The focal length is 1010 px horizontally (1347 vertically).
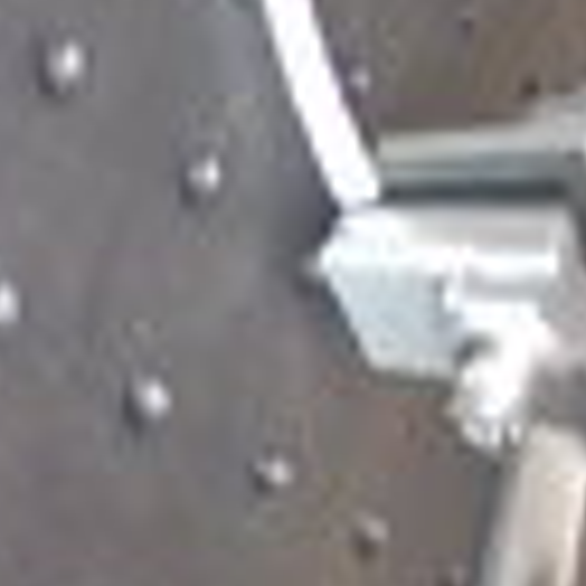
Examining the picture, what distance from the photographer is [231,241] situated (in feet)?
0.474

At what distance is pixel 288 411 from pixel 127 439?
3.0 cm

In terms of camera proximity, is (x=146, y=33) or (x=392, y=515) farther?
(x=392, y=515)

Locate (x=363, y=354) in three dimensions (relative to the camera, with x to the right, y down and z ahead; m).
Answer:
(0.012, 0.008, 0.165)

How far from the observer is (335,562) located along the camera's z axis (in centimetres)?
16.0

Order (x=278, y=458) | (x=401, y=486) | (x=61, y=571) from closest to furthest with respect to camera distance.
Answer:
(x=61, y=571) → (x=278, y=458) → (x=401, y=486)

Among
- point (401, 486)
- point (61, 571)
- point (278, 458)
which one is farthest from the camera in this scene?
point (401, 486)

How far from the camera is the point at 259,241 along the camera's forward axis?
149 millimetres

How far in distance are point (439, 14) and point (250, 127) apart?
5.1 centimetres

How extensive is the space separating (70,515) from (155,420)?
0.016 metres

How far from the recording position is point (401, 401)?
0.172 meters

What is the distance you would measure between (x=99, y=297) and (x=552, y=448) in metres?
0.109

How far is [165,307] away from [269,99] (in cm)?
3.0

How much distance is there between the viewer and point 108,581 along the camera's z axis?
0.129 meters

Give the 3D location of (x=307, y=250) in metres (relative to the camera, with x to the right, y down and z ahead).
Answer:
(0.002, -0.005, 0.155)

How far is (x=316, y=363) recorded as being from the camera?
0.514 ft

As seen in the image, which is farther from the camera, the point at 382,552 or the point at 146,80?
the point at 382,552

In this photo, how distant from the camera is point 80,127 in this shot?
0.127 meters

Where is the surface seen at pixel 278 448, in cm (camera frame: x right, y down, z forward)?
(-0.2, 1.8, 15.1)

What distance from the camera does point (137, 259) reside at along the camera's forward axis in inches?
5.23

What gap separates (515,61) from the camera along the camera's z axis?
0.649 feet

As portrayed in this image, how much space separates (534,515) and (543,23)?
0.250 ft

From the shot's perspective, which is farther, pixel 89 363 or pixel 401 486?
pixel 401 486
